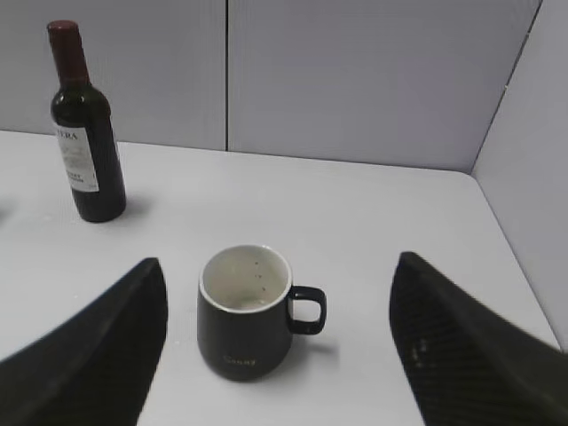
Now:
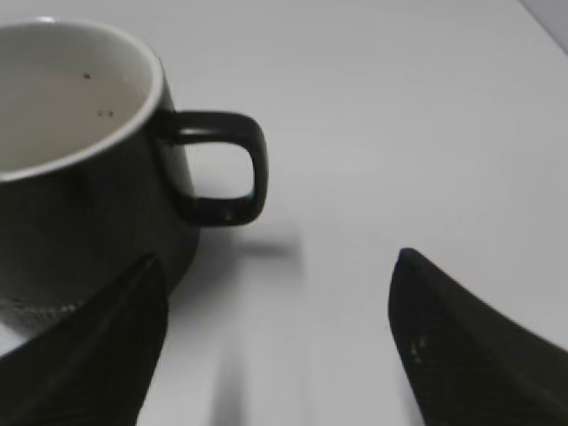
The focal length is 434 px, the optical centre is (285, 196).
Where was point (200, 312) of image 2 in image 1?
[291, 374]
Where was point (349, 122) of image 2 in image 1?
[369, 282]
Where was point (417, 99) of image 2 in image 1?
hidden
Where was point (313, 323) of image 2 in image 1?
[342, 385]
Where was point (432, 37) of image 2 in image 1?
[424, 231]
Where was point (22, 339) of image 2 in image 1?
[217, 376]
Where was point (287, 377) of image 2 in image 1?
[329, 407]
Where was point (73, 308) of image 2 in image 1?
[248, 362]
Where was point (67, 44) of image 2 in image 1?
[252, 254]
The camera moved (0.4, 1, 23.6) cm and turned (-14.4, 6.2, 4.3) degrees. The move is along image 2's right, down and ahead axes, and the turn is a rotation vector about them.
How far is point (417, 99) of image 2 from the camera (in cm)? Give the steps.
In image 1: hidden, so can't triangulate
Depth by eye ≈ 27.8 cm
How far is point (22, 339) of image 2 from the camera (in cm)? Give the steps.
In image 1: (217, 376)
Lens distortion: small
With the camera's turn undone = (217, 376) rotated by (14.4, -6.2, -4.3) degrees = (183, 266)
Shift in x = 183 - 22 = 161 px
Pixels from centre = 183 - 285 = -102 px
Depth = (focal length · move right - pixels from centre · move ahead) / shift = (434 · 0.4 - (-102) · 23.6) / 161 = (173.6 - (-2407.2)) / 161 = 2580.8 / 161 = 16.0 cm
